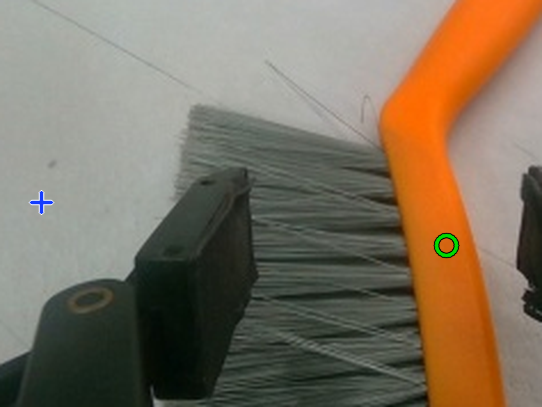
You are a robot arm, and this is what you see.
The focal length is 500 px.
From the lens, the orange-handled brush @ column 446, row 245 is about 124 mm away.
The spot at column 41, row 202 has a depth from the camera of 175 mm.
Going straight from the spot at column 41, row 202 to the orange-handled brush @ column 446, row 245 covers 130 mm.
